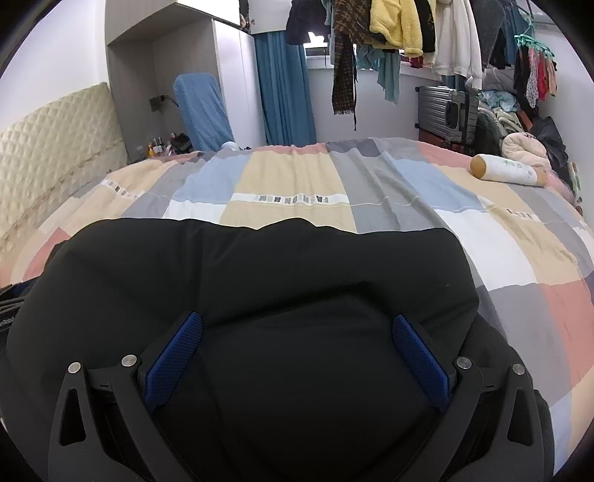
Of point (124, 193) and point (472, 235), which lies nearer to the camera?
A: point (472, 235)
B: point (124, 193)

A

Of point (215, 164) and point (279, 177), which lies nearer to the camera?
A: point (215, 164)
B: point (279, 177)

B

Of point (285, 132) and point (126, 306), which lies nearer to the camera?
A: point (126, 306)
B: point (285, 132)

A

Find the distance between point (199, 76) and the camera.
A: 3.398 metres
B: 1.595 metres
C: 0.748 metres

C

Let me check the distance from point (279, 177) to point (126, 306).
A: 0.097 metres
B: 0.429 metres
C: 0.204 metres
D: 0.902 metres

B

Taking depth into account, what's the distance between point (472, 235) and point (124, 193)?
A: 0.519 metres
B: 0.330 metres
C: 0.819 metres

C

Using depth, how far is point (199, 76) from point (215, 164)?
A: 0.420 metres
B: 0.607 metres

B

